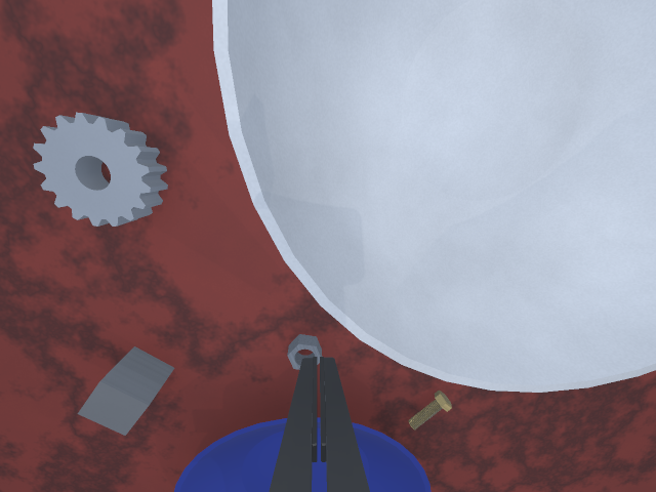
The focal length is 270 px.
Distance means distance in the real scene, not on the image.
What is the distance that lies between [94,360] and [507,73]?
241 mm

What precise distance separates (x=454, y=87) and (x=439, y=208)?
0.161 feet

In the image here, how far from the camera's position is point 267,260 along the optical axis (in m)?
0.131

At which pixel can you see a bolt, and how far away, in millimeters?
(431, 410), 157 millimeters

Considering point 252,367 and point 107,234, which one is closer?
point 107,234

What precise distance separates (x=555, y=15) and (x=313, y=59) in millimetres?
97

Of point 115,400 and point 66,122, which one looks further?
point 115,400

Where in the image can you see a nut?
(303, 343)

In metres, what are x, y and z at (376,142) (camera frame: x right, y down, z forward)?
(0.020, -0.043, 0.111)

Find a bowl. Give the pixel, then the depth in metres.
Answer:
(458, 176), 0.118 metres

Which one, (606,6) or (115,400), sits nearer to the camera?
(606,6)

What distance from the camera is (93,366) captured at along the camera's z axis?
14.6 centimetres

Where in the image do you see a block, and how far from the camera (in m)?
[126,391], 0.124 m

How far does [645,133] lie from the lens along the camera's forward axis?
0.355ft

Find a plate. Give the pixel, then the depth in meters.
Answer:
[260, 455], 0.165 meters

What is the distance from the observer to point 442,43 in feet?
0.337

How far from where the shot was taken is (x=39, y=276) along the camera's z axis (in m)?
0.129

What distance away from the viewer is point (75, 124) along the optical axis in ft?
0.321

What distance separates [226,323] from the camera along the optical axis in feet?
0.462

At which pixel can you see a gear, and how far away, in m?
(85, 170), 0.107 m

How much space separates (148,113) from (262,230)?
0.066 m

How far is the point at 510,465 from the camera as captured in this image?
0.184 metres

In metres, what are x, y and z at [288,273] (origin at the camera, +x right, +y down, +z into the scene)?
(-0.020, 0.014, 0.133)
